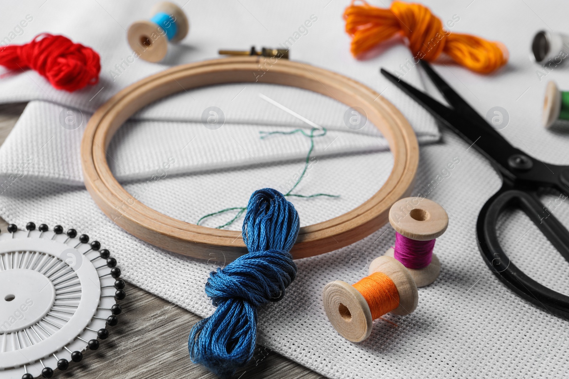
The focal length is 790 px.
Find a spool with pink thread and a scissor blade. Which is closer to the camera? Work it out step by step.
Spool with pink thread: at (418, 237), depth ≈ 30.0 cm
Scissor blade: at (464, 128), depth ≈ 37.4 cm
Compare the depths: 30.0 < 37.4
Closer to the camera: spool with pink thread
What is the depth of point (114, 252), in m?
0.34
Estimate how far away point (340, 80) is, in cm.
40.8
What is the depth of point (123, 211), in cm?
33.3
